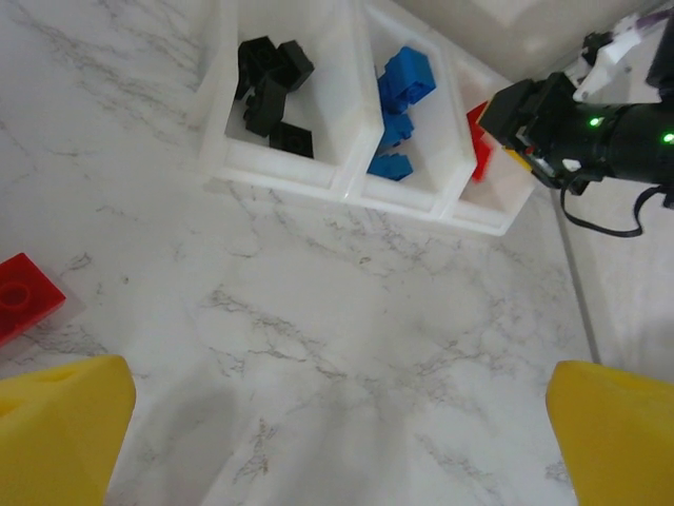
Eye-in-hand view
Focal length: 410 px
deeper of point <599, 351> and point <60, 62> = point <599, 351>
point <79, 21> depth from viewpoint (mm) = 288
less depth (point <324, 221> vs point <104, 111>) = point <104, 111>
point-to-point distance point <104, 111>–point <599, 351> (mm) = 706
